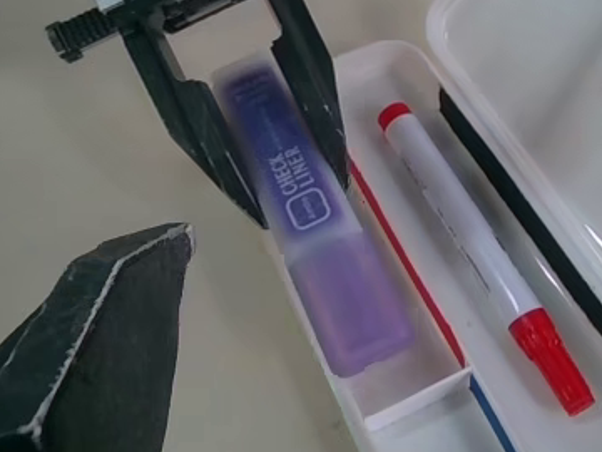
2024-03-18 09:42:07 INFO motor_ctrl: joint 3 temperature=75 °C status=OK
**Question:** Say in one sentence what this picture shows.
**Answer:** A gripper holds a purple highlighter over a white divided tray that also has a marker with red ends in it.

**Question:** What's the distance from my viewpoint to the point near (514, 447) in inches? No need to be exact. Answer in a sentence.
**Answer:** Its depth is about 7 inches.

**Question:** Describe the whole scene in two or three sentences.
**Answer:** Dark gripper fingers are closed around a purple highlighter labelled "Check Liner" above a white tray with compartments. A white marker with a red cap lies in the tray beside it. Another white container is at the upper right, and a dark angular part juts in at the lower left.

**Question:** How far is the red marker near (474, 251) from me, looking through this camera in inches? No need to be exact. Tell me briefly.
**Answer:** 9 inches.

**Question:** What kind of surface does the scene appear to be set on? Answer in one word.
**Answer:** Table

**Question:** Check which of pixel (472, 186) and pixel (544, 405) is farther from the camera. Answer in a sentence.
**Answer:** I think pixel (472, 186).

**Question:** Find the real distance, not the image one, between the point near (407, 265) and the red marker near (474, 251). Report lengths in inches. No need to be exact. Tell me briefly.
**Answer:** Close to 1 inch.

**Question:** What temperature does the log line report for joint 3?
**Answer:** 75 °C

